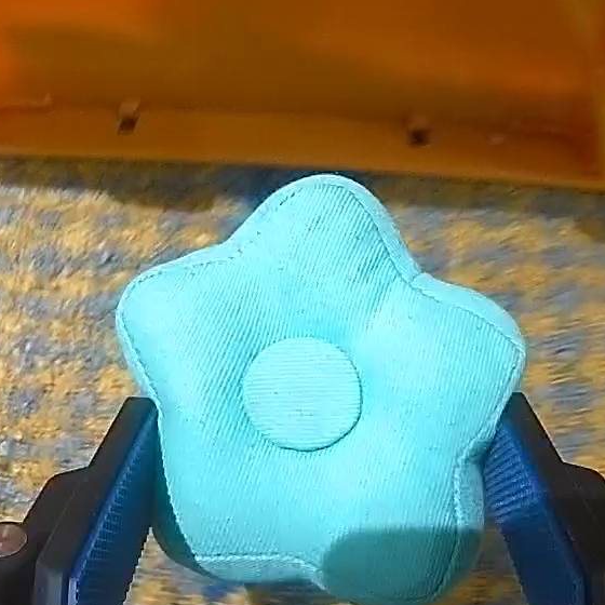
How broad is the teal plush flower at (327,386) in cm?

6.6 cm

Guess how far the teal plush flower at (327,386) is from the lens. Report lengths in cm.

10.7 cm

